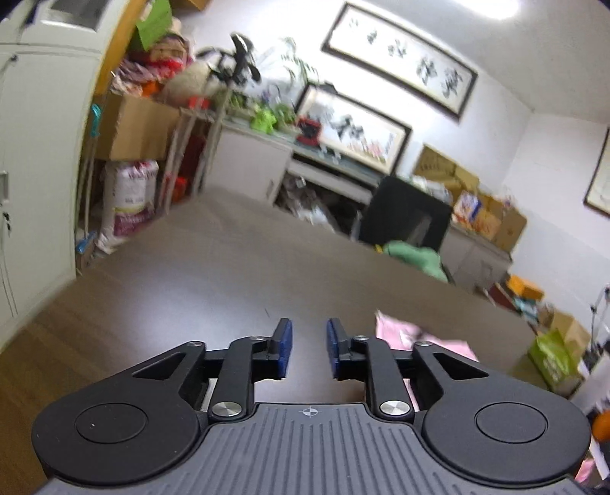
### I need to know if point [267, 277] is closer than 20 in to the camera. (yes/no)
yes

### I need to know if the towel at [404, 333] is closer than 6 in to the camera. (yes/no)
no

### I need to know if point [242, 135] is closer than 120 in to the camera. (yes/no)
yes

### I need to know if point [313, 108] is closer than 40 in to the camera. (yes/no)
no

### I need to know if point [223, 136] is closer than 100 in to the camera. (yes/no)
yes

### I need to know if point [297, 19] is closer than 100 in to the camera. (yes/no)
yes

